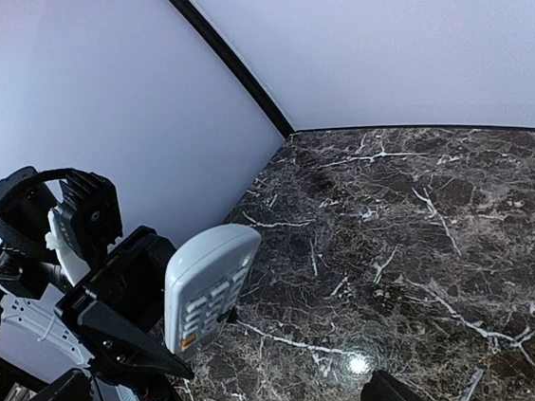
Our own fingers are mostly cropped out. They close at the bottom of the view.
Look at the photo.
Prompt: Report the distance the white remote control at 208,269 lies ahead of the fingertips along the gripper's heading. (Unit: centimetres) Digits only.
Response: 4.5

Prompt: Distance and direction, both horizontal and vertical, from the gripper's aim to the white remote control at 208,269 (centimetres)?
Response: left: 0.8; up: 1.8

